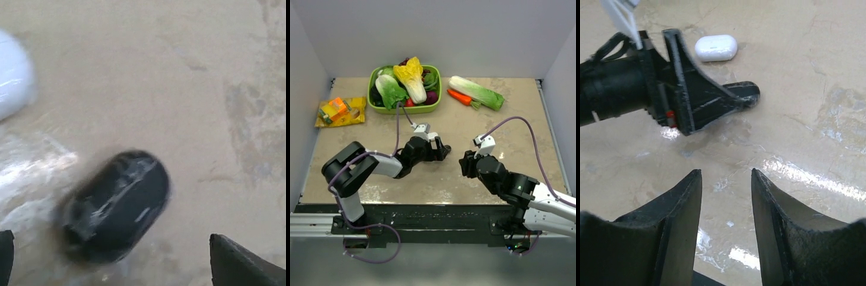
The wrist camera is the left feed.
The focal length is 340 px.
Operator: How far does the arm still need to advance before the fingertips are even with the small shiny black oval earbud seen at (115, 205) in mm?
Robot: 17mm
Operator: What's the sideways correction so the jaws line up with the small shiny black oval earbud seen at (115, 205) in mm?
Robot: 2mm right
